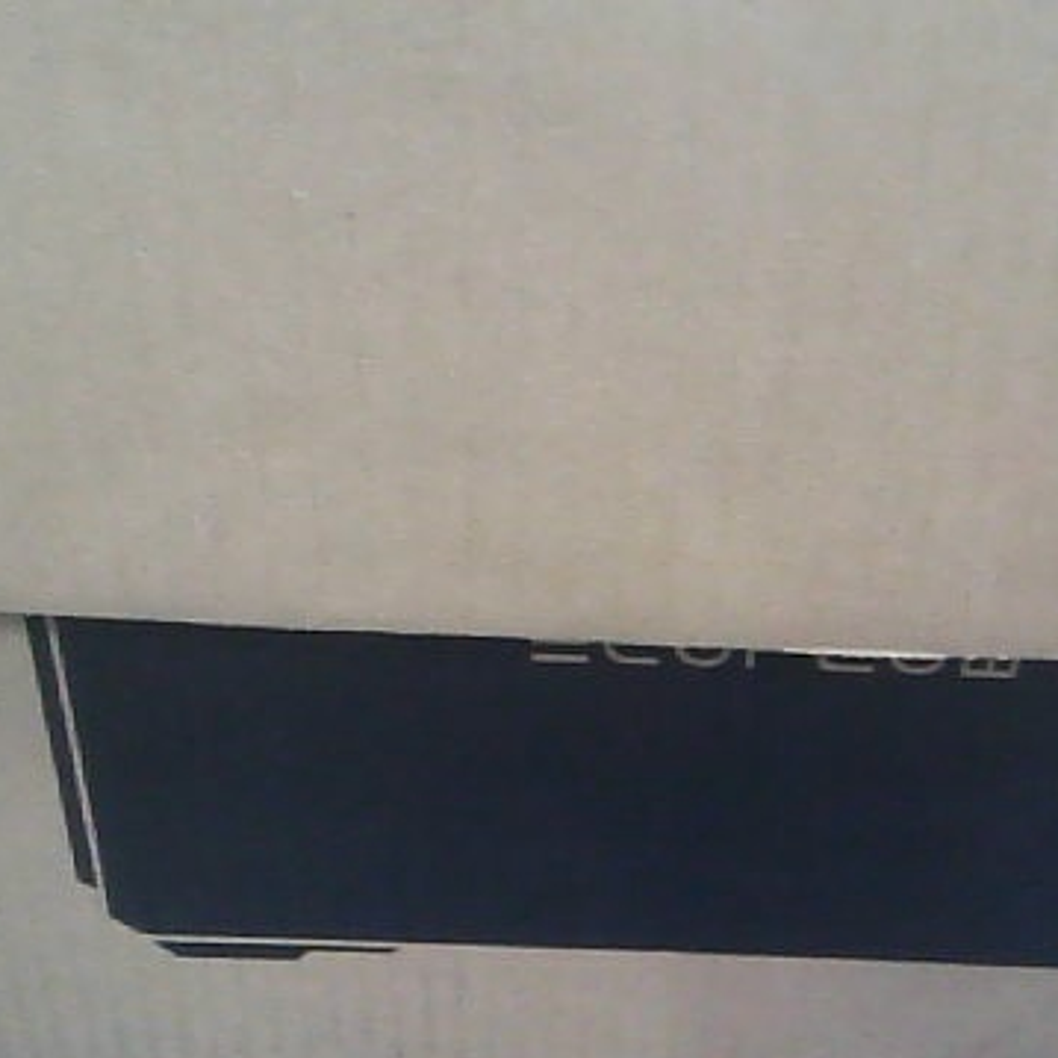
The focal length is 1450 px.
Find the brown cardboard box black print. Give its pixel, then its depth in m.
(160, 632), 0.246 m
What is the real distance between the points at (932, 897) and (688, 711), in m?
0.061
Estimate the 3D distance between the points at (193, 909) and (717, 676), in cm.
11.1
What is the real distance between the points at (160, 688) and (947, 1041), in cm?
16.6
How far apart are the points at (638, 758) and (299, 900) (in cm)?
7.2
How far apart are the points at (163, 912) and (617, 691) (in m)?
0.100
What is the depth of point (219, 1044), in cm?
29.4
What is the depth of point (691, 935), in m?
0.279
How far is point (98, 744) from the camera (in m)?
0.257
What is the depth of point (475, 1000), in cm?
28.7
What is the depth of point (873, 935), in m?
0.278
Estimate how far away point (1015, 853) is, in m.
0.268
